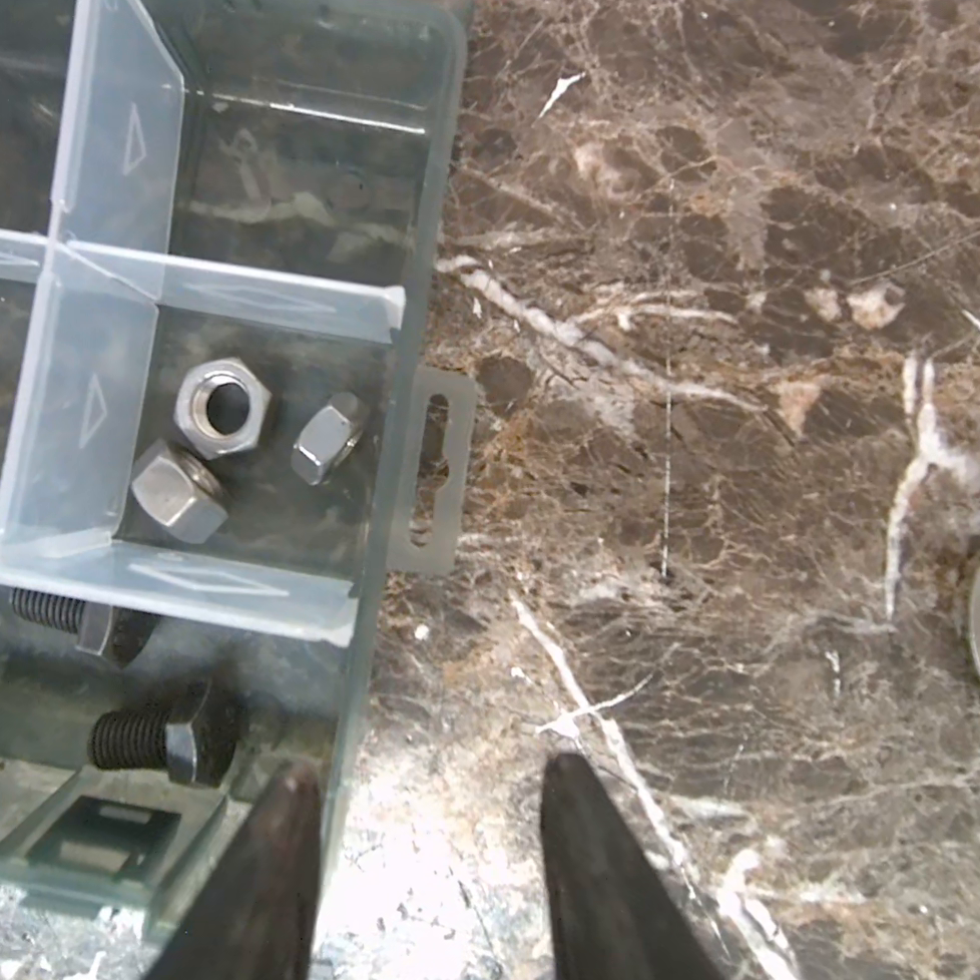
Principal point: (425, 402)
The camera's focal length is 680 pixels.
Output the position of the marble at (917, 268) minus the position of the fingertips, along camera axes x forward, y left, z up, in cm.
(10.5, -14.4, 8.9)

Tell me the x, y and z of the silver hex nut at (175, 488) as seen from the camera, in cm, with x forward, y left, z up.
(16.6, 6.3, -1.8)

